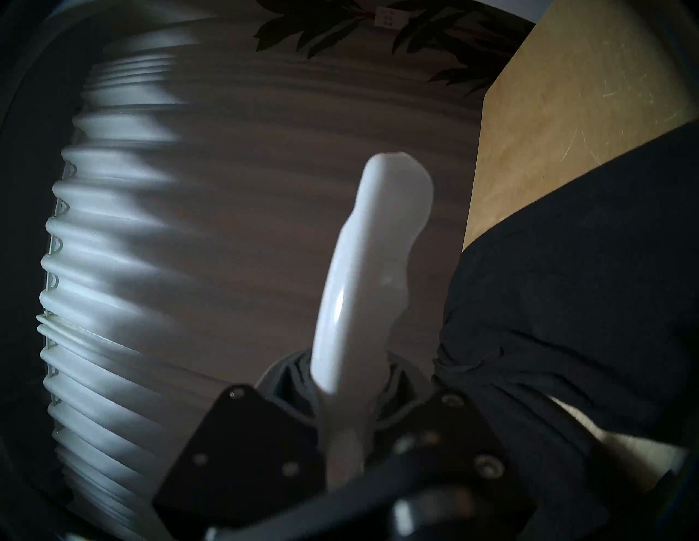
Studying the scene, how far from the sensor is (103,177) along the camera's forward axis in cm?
121.9

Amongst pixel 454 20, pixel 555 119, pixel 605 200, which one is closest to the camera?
pixel 605 200

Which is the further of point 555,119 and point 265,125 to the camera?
point 265,125

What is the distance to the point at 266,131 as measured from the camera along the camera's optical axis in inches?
45.15

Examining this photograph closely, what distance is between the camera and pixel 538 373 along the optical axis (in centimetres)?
23.1

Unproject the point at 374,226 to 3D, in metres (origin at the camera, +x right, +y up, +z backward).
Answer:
(0.009, 0.013, -0.081)

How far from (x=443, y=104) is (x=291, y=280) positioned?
103.8 cm

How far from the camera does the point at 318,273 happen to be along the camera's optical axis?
1.171 metres

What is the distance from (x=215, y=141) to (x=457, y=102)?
112.0 cm

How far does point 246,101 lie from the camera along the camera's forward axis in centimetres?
114.9

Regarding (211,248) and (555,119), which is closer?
(555,119)

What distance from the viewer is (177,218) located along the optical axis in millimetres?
1201

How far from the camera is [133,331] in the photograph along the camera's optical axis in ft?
3.940

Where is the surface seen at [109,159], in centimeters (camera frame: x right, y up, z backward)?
(-128.6, 59.4, -121.4)

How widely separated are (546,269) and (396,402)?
266mm

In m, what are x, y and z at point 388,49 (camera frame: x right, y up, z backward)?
(0.200, 1.021, -1.111)

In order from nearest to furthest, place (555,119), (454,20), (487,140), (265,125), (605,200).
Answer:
(605,200), (555,119), (487,140), (454,20), (265,125)

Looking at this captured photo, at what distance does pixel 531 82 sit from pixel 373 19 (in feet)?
2.866

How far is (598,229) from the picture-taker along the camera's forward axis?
192 mm

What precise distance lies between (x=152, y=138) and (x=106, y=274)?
74.5cm

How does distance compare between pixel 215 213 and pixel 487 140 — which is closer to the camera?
pixel 487 140

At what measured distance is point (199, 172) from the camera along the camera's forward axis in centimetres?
118.2

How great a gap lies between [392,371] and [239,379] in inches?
50.52
